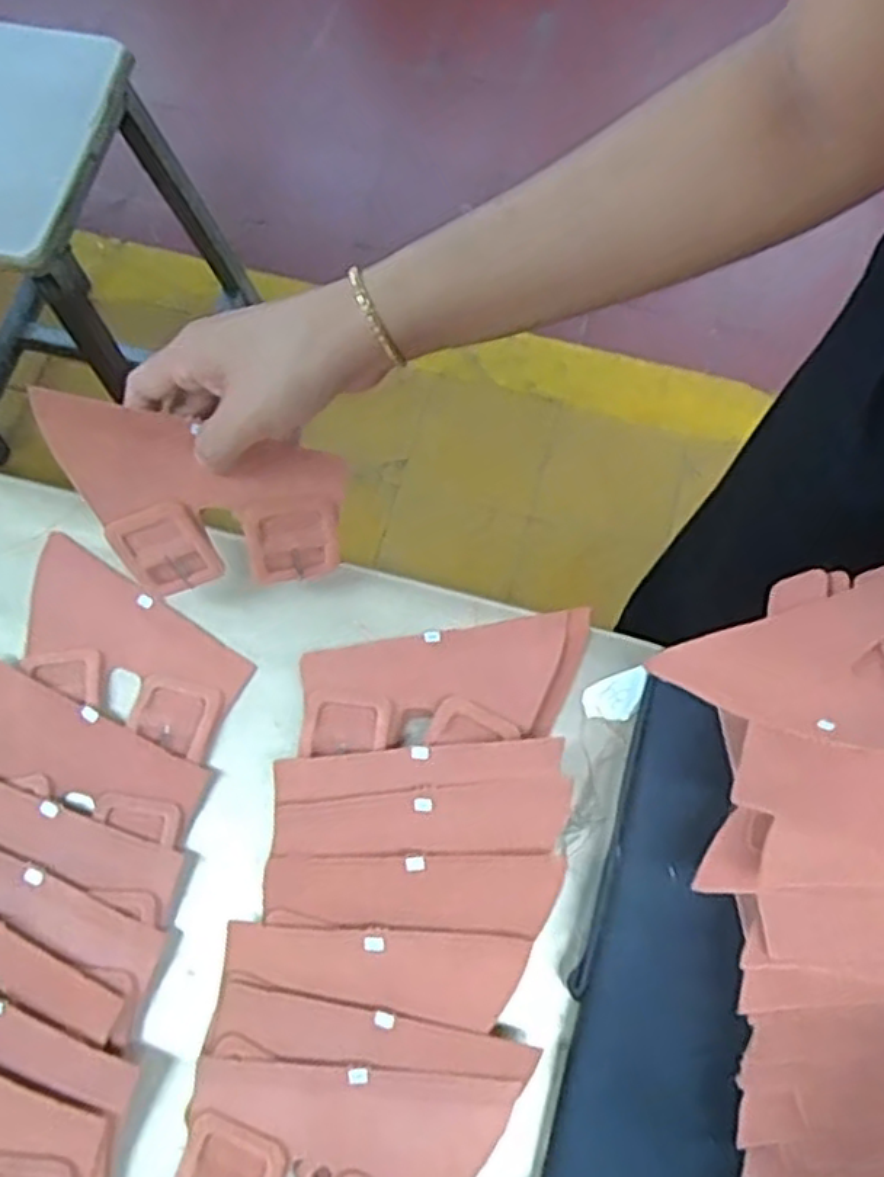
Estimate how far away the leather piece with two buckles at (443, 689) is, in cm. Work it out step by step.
Edge pixels: (303, 704), (579, 669)
Actual size: about 15.1 cm
Apparent size = sqrt((579 - 303)^2 + (704 - 669)^2) = 278 px
Focal length: about 910 px
Distance = focal length * actual size / apparent size = 910 * 15.1 / 278 = 49.4 cm
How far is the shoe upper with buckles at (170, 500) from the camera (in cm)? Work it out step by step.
Edge pixels: (31, 412), (345, 480)
Actual size: about 16.0 cm
Apparent size = sqrt((345 - 31)^2 + (480 - 412)^2) = 321 px
Distance = focal length * actual size / apparent size = 910 * 16.0 / 321 = 45.4 cm
